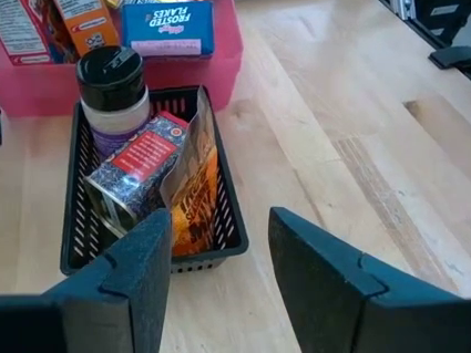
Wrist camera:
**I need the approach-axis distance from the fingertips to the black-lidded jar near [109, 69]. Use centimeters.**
14.0 centimeters ahead.

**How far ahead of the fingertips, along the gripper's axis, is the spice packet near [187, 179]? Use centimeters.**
I'd say 6.6 centimeters.

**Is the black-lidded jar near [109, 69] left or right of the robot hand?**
Left.

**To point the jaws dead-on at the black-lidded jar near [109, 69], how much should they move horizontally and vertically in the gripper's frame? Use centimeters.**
Go 5.9 centimeters left and 3.0 centimeters up.

